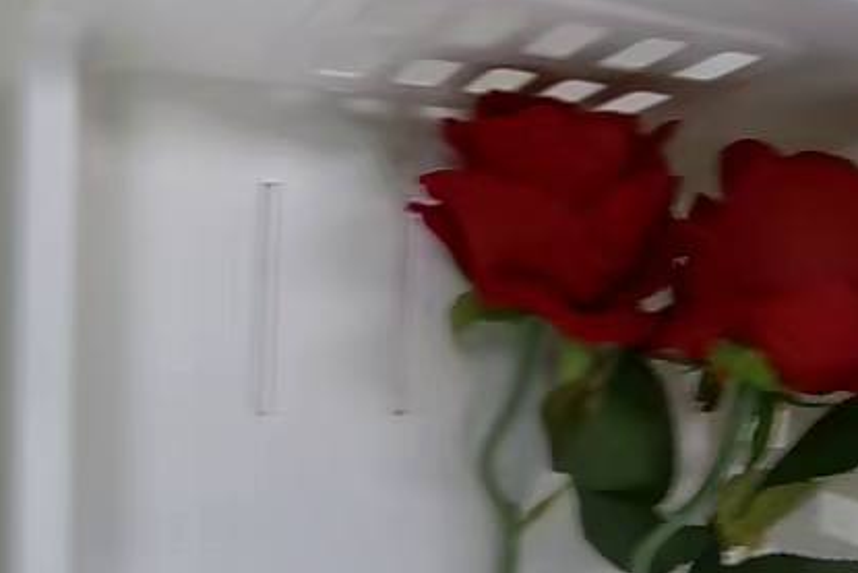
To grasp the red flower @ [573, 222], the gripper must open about 7.9 cm.
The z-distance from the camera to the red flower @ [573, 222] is 24.4 cm.
